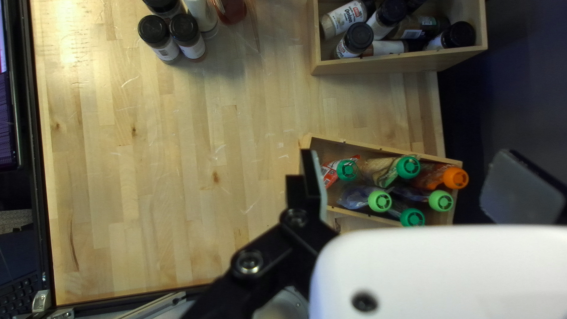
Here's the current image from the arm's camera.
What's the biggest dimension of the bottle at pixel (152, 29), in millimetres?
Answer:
89 mm
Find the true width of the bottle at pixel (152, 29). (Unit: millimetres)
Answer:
38 mm
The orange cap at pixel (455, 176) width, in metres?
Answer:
0.035 m
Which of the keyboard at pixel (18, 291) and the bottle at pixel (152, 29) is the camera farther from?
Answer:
The keyboard
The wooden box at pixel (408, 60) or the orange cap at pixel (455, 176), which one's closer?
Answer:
The orange cap
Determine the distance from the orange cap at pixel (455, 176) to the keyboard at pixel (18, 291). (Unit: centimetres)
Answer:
76.3 cm
